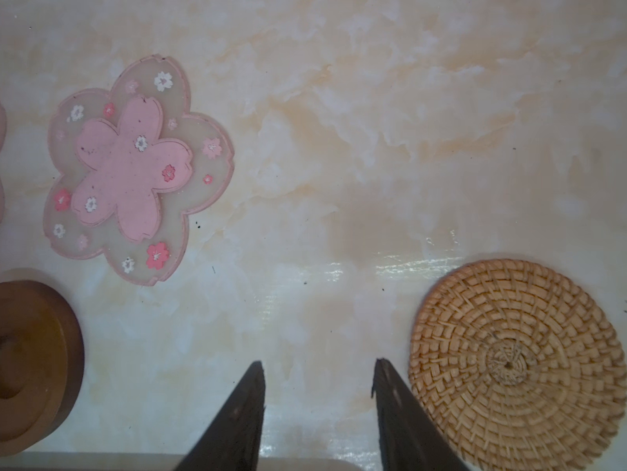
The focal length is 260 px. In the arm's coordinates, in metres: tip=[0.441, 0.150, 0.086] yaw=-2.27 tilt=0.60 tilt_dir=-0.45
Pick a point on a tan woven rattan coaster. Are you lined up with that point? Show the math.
Tan woven rattan coaster: at (517, 363)
Where the gripper would land if lowered straight down: (334, 326)
Error right in the picture: about 0.100 m
Error up in the picture: about -0.015 m
Picture right, in the arm's axes = (cos(yaw), sin(yaw)) = (cos(-2.27), sin(-2.27)) = (-0.644, -0.765)
Picture up, in the arm's axes = (-sin(yaw), cos(yaw)) = (0.765, -0.644)
Move = error right * picture right + error up * picture up = 0.100 * (-0.644, -0.765) + (-0.015) * (0.765, -0.644) = (-0.076, -0.067) m
Goal = tip + move = (0.441, 0.150) + (-0.076, -0.067) = (0.365, 0.083) m
Distance to move = sqrt((-0.076)^2 + (-0.067)^2) = 0.101 m
Lined up (within 0.02 m)? 0.101 >= 0.02, so no
